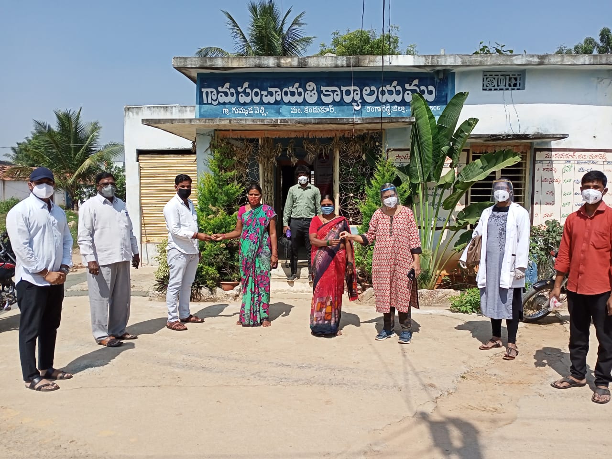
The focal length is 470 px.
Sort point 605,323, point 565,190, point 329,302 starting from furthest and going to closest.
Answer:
point 565,190, point 329,302, point 605,323

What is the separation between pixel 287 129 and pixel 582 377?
582cm

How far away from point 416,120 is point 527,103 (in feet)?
8.30

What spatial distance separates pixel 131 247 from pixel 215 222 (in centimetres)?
236

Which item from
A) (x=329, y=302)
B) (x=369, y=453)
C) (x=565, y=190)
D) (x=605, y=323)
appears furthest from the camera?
(x=565, y=190)

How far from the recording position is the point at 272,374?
444 cm

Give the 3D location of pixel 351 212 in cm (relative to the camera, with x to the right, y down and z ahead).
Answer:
(85, -33, 876)

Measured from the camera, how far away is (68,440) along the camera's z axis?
3176mm

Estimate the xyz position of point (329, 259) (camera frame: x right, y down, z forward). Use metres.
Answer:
(0.28, 0.35, 5.49)

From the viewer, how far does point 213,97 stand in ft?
27.9

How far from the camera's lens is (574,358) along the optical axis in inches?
163

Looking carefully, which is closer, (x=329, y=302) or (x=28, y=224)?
(x=28, y=224)

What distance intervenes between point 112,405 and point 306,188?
16.3 ft

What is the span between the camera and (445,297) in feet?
24.1

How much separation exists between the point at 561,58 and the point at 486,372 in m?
6.29

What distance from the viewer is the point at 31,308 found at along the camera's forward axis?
156 inches

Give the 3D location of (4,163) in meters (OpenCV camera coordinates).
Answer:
(-24.82, -5.44, 38.25)

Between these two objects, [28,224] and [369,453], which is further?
[28,224]

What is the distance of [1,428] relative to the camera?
3.34 meters

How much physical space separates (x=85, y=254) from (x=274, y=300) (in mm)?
3331

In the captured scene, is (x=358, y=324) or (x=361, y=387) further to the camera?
(x=358, y=324)

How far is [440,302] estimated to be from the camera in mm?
7367

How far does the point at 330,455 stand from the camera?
3.00 metres
